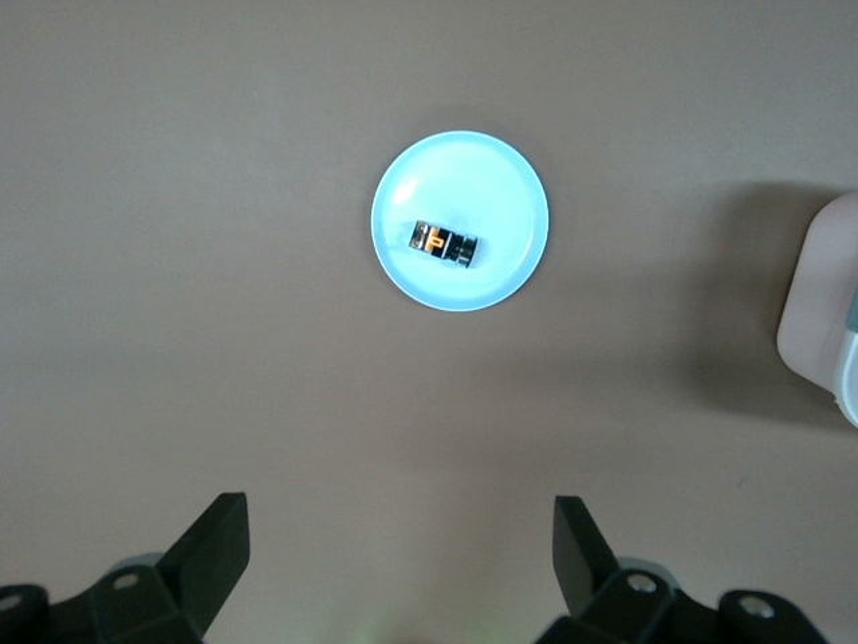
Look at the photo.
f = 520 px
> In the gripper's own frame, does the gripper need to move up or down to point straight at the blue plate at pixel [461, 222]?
For pointing at the blue plate at pixel [461, 222], the required vertical shift in the gripper's own frame is up.
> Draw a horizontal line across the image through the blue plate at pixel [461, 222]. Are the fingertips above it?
No.
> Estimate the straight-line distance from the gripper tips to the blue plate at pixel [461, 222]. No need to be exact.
Measured at the fingertips, my distance to the blue plate at pixel [461, 222] is 433 millimetres.
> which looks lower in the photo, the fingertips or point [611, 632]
In the photo, point [611, 632] appears lower than the fingertips.
